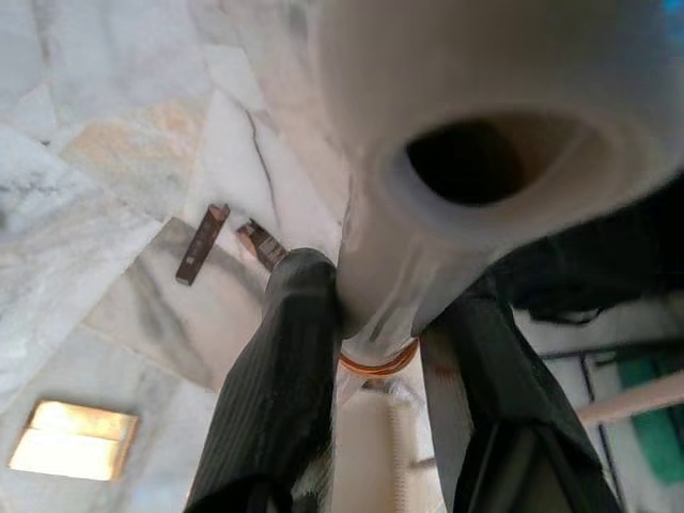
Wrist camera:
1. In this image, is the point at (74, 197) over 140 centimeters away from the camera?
No
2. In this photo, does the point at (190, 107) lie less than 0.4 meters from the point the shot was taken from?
No
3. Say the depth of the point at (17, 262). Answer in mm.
It's 649 millimeters away.
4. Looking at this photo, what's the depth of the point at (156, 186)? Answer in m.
Maybe 0.788 meters.
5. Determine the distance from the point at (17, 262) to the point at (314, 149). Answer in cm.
I'd say 59.9 centimeters.
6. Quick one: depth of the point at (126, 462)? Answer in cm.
I'd estimate 62.2 centimeters.
